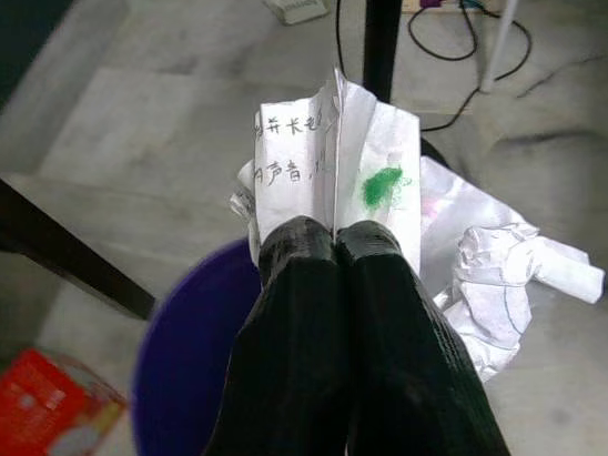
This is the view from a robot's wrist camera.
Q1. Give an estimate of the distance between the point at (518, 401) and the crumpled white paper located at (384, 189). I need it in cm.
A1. 63.2

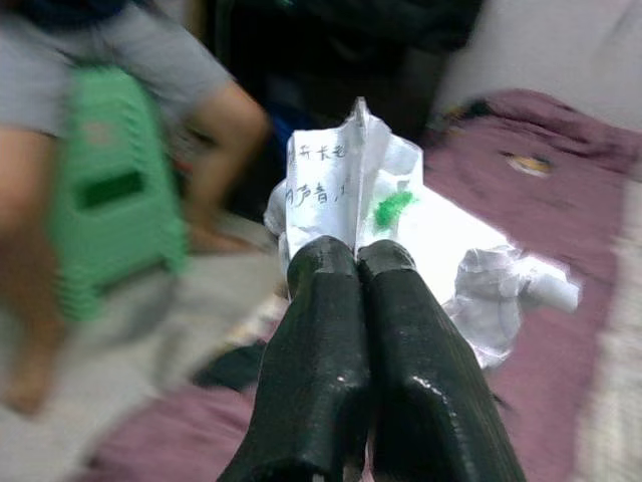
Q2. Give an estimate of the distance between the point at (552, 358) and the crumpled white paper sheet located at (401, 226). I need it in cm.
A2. 49.5

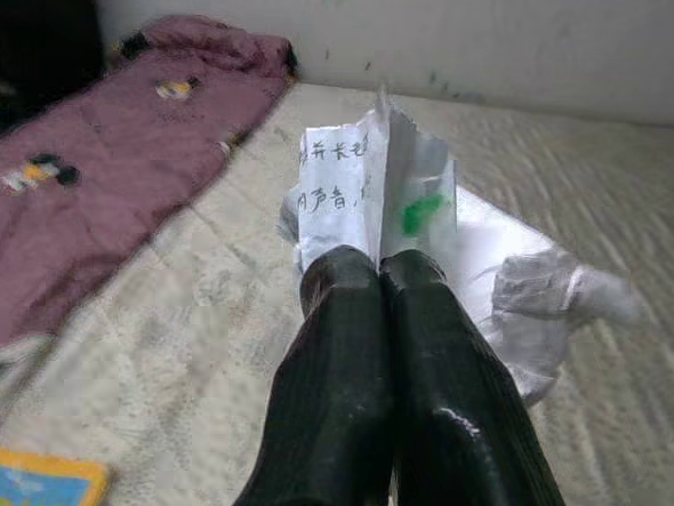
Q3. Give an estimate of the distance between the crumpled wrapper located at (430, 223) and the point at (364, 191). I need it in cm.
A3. 1.9

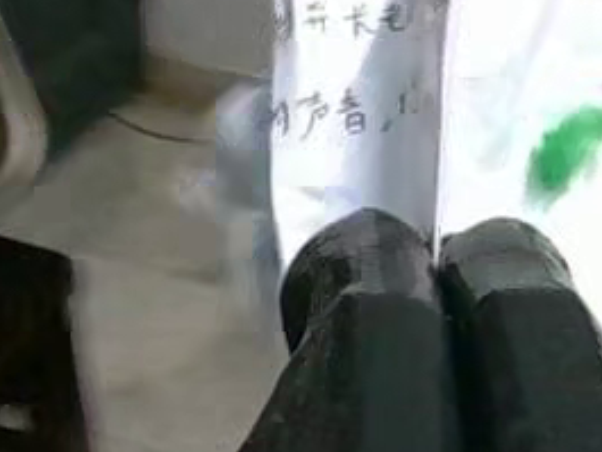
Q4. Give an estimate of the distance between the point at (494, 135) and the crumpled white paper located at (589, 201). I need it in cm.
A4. 1.9

